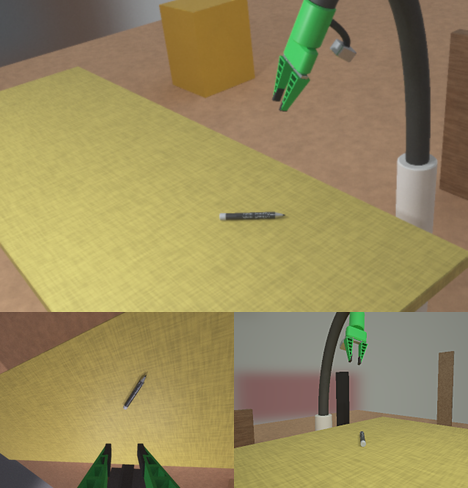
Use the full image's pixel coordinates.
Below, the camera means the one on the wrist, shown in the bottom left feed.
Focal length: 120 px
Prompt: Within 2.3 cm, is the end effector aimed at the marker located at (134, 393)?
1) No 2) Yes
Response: 1

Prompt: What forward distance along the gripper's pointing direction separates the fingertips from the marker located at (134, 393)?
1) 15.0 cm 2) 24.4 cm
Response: 2

